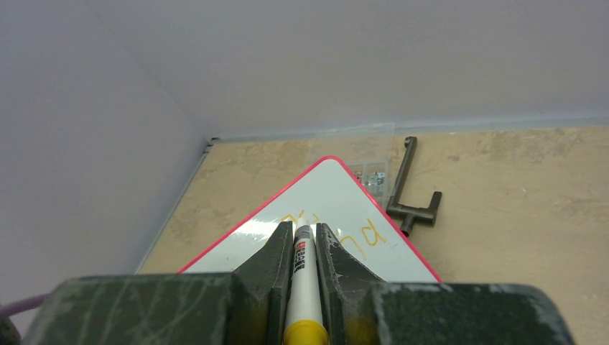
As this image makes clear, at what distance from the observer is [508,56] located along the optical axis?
1.756 feet

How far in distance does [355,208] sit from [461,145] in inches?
12.12

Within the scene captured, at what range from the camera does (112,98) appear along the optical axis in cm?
77.6

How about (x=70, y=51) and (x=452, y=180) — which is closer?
(x=452, y=180)

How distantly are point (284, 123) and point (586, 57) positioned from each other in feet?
2.09

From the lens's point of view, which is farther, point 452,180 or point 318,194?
point 452,180

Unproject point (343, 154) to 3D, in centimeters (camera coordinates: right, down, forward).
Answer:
(8.0, -5.4, 75.3)

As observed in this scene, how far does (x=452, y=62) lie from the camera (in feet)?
1.89

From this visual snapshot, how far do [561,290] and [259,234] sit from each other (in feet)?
1.46

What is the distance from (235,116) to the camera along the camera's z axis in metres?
0.91

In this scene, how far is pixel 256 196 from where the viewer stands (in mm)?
780

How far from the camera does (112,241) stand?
2.565 feet

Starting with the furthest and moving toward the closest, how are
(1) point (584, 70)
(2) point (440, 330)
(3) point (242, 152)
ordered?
(3) point (242, 152) > (1) point (584, 70) > (2) point (440, 330)

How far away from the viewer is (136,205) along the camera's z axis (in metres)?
0.84

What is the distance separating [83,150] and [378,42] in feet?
2.29

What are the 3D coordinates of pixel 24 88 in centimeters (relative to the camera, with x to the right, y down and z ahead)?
(-57.8, -17.9, 62.2)

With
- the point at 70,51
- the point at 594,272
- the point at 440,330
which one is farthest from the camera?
the point at 70,51

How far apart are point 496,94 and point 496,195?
0.663ft

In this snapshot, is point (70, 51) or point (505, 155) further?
point (70, 51)

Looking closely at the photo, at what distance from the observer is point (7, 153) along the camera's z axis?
0.60m

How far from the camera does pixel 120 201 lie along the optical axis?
797mm

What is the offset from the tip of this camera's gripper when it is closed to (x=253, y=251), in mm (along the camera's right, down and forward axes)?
(-86, 91, 339)

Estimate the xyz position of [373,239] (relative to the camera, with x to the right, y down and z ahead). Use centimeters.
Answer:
(9.8, 9.7, 48.1)

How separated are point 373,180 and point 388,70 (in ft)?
0.74

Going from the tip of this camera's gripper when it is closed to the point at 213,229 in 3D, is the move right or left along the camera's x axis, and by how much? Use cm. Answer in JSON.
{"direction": "left", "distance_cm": 23.7}

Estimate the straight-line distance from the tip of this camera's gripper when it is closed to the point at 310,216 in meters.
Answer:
0.34

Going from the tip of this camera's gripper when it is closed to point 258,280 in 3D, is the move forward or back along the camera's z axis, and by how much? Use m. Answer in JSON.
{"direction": "back", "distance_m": 0.070}
